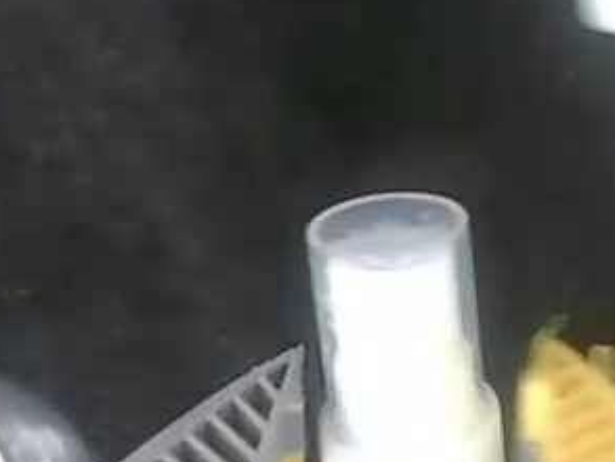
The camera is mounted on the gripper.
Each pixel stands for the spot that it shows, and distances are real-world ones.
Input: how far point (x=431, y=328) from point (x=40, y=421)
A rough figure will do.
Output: 6cm.
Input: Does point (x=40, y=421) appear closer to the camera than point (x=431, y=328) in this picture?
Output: No.
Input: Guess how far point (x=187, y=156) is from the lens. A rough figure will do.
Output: 11cm.
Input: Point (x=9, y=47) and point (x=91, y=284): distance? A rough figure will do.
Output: 3cm.
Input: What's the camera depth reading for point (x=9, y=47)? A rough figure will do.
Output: 11cm.
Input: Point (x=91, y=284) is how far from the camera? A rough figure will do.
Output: 12cm.
